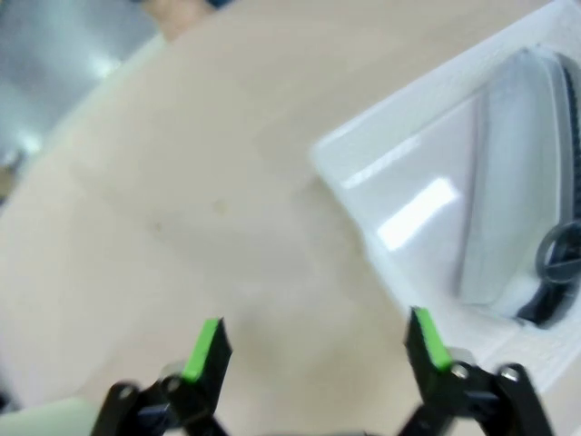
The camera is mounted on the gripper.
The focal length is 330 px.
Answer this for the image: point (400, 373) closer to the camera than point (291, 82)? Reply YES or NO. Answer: YES
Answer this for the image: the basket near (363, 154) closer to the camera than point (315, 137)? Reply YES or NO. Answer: YES
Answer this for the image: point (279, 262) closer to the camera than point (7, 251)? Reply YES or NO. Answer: YES
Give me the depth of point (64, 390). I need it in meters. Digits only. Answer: 0.266
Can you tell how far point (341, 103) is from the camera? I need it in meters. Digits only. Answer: 0.270
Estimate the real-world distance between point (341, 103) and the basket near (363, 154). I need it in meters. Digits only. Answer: 0.066
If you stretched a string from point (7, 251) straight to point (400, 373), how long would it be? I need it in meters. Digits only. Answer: 0.458
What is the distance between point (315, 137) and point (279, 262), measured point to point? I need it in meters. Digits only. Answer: 0.108
